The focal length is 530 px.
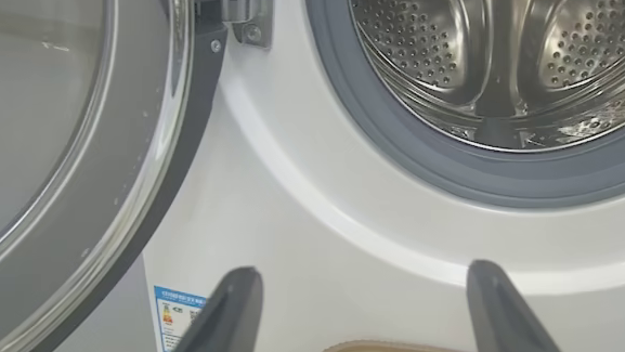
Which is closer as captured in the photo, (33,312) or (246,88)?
(33,312)

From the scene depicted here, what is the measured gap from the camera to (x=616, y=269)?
1.360 feet

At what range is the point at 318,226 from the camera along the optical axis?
0.448 m

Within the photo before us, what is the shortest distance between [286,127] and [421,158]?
0.108m

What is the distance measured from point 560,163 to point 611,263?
9.7 cm

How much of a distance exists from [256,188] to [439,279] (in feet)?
0.568

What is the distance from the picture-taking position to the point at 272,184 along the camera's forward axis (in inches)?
17.07

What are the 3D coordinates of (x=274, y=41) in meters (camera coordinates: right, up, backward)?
(-0.026, 0.095, -0.390)

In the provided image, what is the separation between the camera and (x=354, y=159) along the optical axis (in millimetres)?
427

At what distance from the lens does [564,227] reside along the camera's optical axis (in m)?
0.415

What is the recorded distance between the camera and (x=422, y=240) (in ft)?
1.480

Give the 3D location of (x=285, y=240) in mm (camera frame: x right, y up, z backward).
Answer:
(-22, -56, -463)

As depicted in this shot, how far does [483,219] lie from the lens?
430 mm

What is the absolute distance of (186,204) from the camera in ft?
1.523

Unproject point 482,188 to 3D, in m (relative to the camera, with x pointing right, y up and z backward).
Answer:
(0.135, -0.011, -0.415)

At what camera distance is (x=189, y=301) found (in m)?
0.533

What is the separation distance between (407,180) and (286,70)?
12.8cm

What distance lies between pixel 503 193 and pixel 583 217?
0.068 metres

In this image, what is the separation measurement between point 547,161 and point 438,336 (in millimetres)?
192

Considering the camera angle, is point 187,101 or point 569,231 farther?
point 569,231

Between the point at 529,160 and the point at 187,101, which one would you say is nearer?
the point at 187,101
